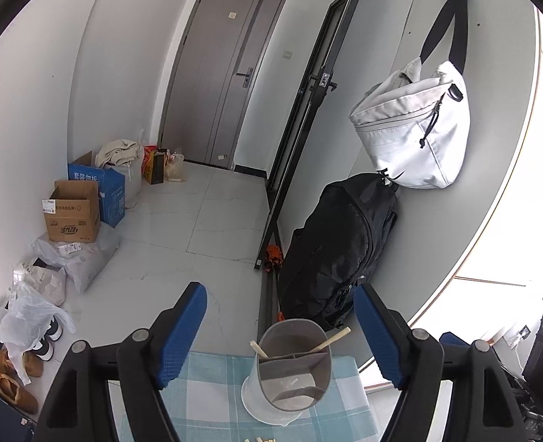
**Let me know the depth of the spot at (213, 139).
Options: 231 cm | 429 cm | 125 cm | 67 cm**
231 cm

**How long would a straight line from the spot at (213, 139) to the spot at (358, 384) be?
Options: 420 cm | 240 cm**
240 cm

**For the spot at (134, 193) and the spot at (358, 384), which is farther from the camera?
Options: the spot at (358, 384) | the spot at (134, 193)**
the spot at (134, 193)

